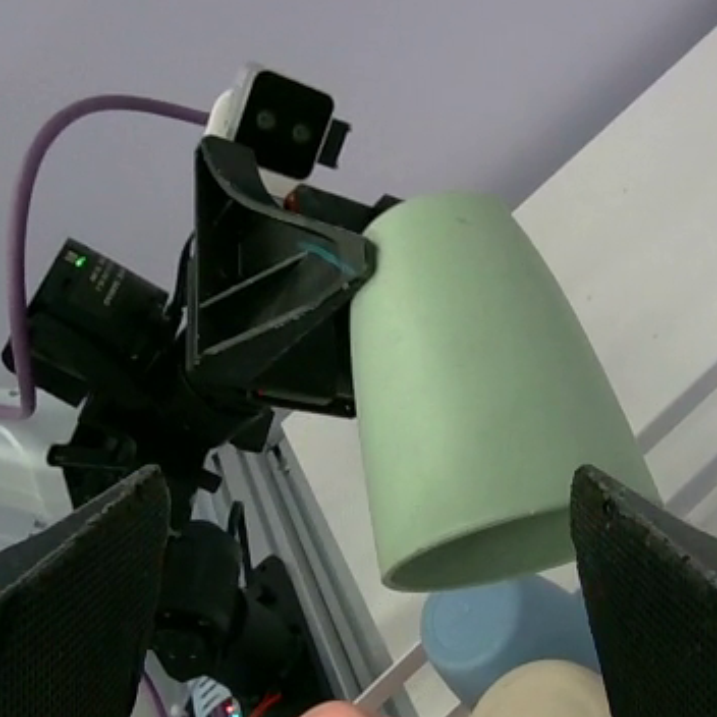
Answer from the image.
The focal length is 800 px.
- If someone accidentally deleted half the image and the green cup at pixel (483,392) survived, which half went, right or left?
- Left.
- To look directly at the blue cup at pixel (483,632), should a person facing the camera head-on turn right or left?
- Left.
